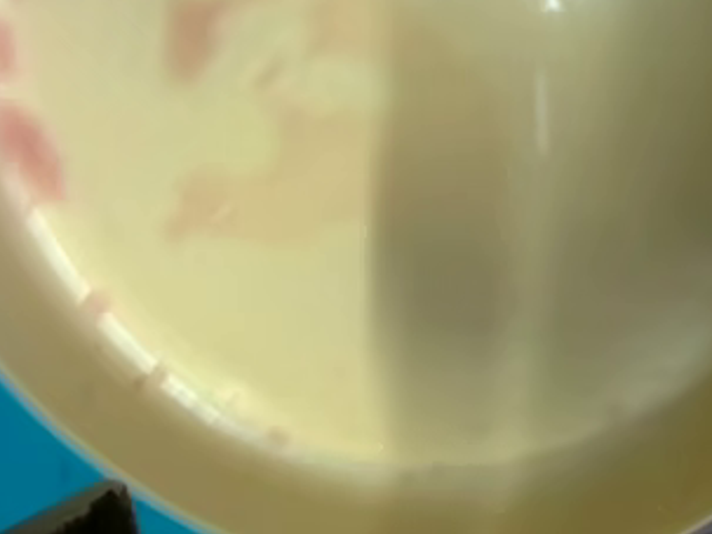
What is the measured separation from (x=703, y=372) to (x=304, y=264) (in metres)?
0.08

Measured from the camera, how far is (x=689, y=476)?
13.2cm

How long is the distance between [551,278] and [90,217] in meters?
0.10

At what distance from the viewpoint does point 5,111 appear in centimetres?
16.6

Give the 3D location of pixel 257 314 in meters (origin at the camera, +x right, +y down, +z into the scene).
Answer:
(-0.020, 0.010, 0.172)

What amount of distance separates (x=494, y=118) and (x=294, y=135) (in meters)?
0.04

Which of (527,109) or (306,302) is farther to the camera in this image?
(306,302)

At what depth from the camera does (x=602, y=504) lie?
146mm

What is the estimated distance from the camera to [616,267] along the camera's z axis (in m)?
0.13

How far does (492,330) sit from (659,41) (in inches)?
2.54

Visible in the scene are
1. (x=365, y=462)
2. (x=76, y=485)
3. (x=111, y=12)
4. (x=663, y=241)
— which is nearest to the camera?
(x=663, y=241)

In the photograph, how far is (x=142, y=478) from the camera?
0.18 m

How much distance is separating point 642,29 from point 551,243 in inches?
1.65

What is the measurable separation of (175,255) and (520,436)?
8.3cm

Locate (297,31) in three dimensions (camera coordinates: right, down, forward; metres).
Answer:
(-0.010, -0.042, 0.140)

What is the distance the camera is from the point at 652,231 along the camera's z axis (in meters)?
0.13

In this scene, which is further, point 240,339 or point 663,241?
point 240,339

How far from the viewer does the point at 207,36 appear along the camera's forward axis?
14.7 cm

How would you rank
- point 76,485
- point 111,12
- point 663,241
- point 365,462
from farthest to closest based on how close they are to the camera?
point 76,485 > point 365,462 > point 111,12 > point 663,241

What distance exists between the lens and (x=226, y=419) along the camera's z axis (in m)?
0.18

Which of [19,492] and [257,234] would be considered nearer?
[257,234]

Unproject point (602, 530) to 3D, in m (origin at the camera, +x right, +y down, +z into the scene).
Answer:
(0.048, 0.051, 0.143)

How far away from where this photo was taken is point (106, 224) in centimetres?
17.4
